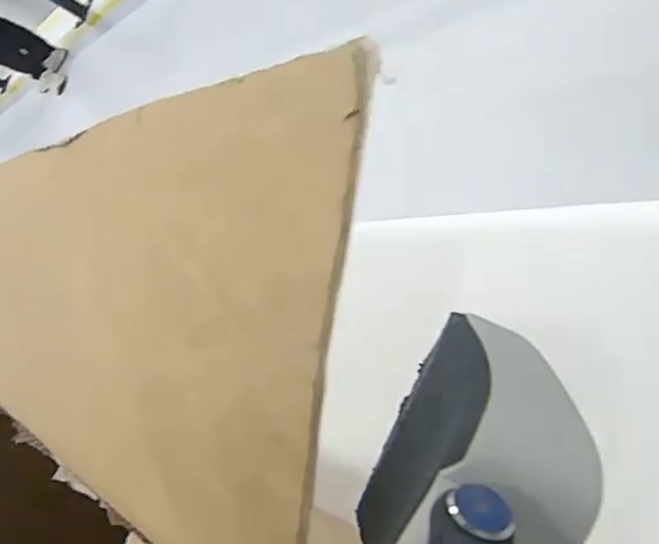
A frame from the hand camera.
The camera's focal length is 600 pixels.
- How far from the spot at pixel (392, 67) is the spot at pixel (540, 107), in inches? Digits only.
= 14.6
- Is the spot at pixel (250, 472) located more distant from the camera compared to the spot at pixel (392, 67)? (Y/N)
= N.
- Determine whether the spot at pixel (540, 107) is positioned farther from the camera than the spot at pixel (562, 219). (Y/N)
= Y.
- Which of the spot at pixel (184, 352) and the spot at pixel (498, 50) is the camera farther from?
= spot at pixel (498, 50)
- does the camera sit more than 20 in from the spot at pixel (381, 420)
(Y/N)
= N.
